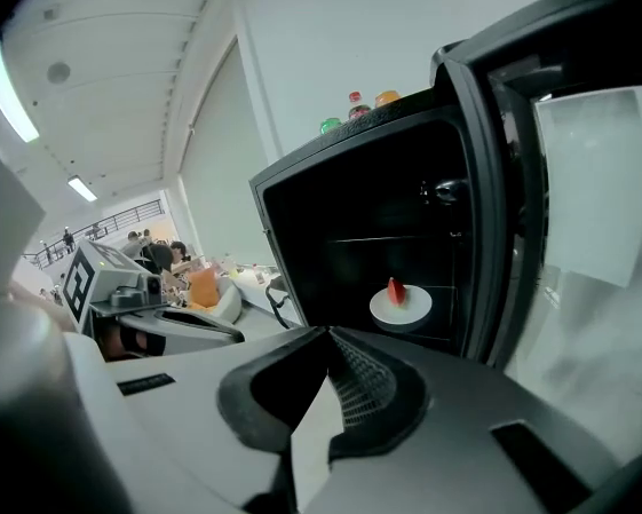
Looking through the camera, the spot at x=282, y=175 is about ten inches away.
The z-distance from the camera to the spot at x=427, y=102 is four inches.
Measured from the camera, the spot at x=331, y=133 is seven inches away.
Of the spot at x=345, y=133 and the spot at x=201, y=300, the one farther from the camera is the spot at x=201, y=300.
